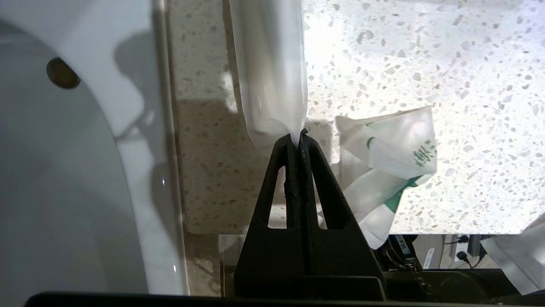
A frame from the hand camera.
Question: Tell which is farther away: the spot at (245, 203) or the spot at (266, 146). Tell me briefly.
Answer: The spot at (245, 203), I'd say.

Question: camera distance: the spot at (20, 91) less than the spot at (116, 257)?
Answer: Yes

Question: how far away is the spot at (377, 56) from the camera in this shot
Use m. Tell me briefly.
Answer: 0.147 metres, roughly.

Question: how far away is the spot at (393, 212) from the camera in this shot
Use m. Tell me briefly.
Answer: 0.166 metres, roughly.

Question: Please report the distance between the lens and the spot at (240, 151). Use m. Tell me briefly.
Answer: 0.164 metres, roughly.

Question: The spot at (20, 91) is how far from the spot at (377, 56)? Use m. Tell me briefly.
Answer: That's roughly 1.021 metres.

